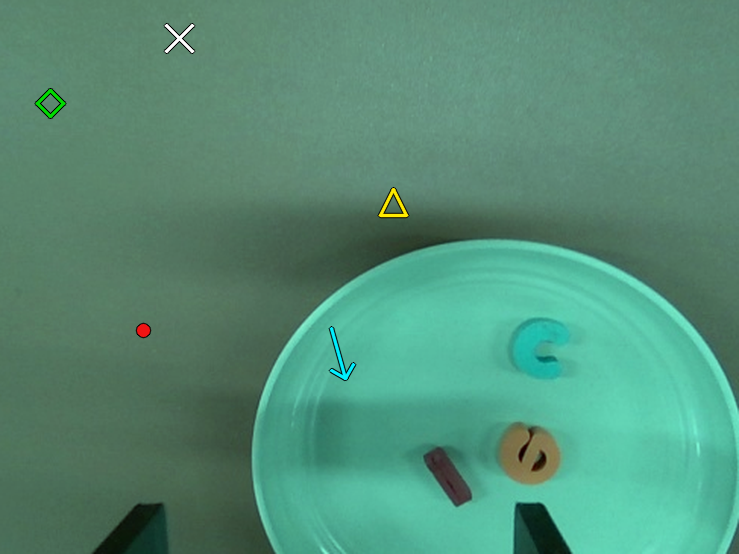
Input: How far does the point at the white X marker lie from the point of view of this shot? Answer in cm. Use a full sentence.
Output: The estimated depth of the point at the white X marker from the camera is 24.1 centimeters.
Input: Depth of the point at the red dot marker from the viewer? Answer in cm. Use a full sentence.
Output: Along the camera's viewing axis, the point at the red dot marker is 26.7 centimeters out.
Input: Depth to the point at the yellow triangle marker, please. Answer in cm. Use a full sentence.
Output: The distance between the lens and the point at the yellow triangle marker is 24.4 centimeters.
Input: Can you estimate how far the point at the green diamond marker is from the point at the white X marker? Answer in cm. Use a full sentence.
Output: Measured in 3D, the distance from the point at the white X marker to the point at the green diamond marker is 6.4 centimeters.
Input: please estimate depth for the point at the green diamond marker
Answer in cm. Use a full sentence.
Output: The depth at the point at the green diamond marker is 25.3 centimeters.
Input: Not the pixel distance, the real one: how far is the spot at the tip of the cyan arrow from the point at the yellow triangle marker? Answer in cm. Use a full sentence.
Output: The distance separating the spot at the tip of the cyan arrow and the point at the yellow triangle marker is roughly 7.8 centimeters.
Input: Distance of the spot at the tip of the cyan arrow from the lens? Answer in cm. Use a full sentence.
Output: In this image, the depth of the spot at the tip of the cyan arrow is roughly 25.2 centimeters.
